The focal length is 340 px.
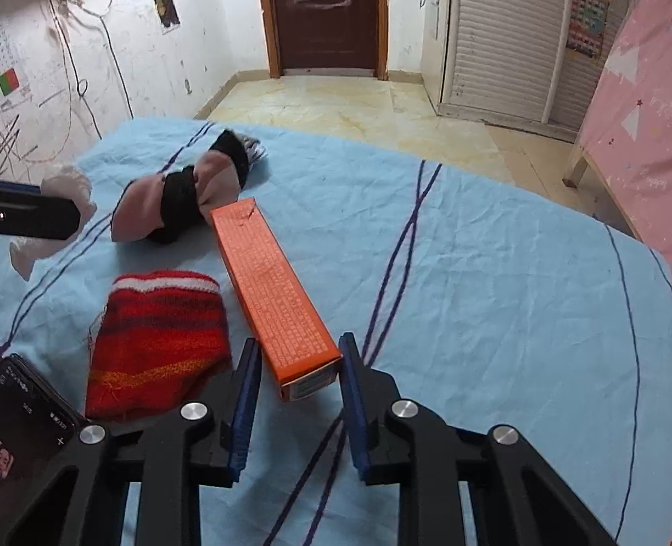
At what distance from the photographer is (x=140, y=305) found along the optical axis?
0.14 meters

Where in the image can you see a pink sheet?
(670,121)

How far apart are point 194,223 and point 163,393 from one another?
11.4 centimetres

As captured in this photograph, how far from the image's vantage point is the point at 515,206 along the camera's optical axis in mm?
217

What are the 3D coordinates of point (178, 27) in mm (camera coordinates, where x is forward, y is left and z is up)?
(1351, 830, 1367)

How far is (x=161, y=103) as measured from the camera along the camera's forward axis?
1.37m

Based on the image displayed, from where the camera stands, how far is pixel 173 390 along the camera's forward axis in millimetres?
119

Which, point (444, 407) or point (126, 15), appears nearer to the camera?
point (444, 407)

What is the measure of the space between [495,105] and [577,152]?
0.65 meters

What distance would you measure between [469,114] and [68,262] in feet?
7.18

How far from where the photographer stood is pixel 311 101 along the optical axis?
198.6 centimetres

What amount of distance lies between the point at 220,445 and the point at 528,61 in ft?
7.42

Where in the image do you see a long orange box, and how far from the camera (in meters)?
(274, 285), 0.127 meters

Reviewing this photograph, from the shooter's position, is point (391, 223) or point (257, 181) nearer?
point (391, 223)

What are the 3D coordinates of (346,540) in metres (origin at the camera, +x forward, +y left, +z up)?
(0.099, -0.008, -0.102)

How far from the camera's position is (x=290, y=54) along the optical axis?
2.17m

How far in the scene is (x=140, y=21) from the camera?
1027 mm

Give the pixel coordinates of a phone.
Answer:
[5,444]

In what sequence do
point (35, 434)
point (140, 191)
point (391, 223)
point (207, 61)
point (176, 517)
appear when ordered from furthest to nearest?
point (207, 61)
point (391, 223)
point (140, 191)
point (35, 434)
point (176, 517)

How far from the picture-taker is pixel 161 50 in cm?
126.6

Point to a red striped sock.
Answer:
(158, 340)
